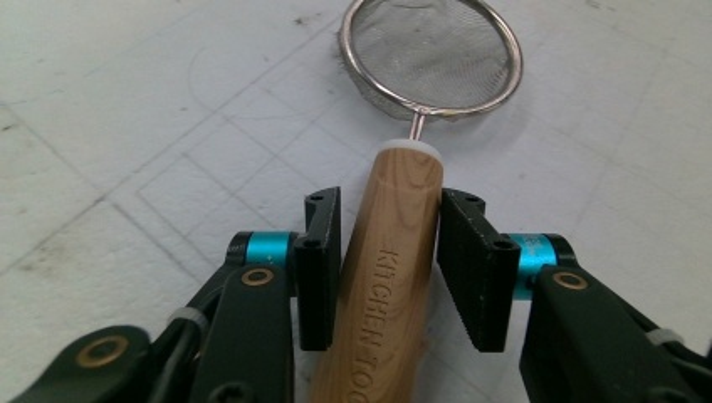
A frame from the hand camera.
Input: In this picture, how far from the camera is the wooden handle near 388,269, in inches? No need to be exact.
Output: 3in
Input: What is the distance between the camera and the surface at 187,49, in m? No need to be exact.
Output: 0.15m
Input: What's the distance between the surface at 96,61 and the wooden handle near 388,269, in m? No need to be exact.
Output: 0.14m
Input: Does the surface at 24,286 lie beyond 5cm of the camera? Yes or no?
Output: yes
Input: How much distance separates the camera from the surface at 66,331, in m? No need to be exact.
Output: 0.10m
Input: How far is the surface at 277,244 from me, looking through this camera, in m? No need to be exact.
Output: 0.08m
